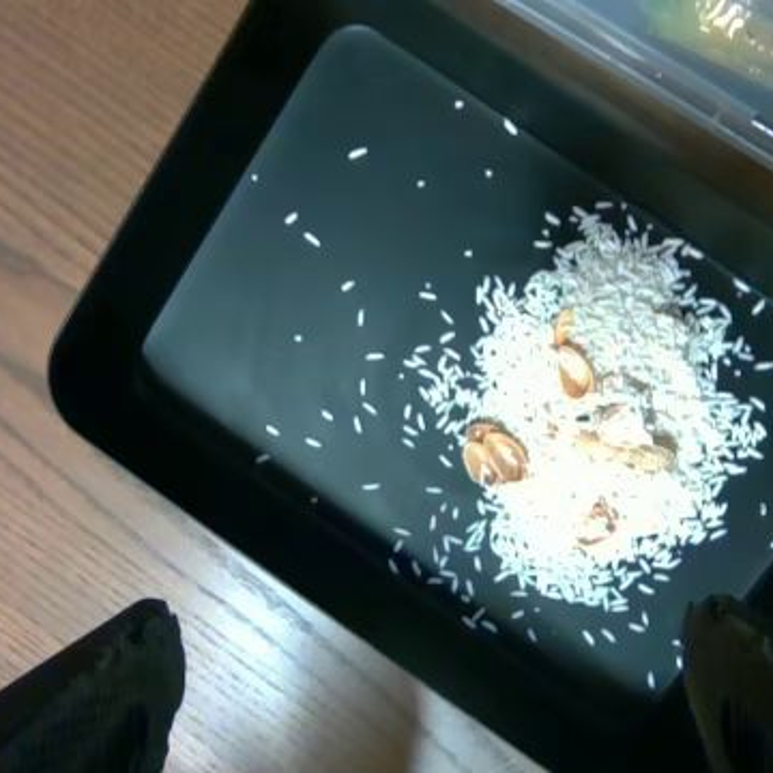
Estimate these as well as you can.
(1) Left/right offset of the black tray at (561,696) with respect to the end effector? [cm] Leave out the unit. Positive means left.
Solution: -5.4
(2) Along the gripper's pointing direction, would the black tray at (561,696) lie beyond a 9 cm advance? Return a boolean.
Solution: True
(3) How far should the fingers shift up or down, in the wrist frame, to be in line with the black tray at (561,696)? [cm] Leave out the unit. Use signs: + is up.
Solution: -15.8
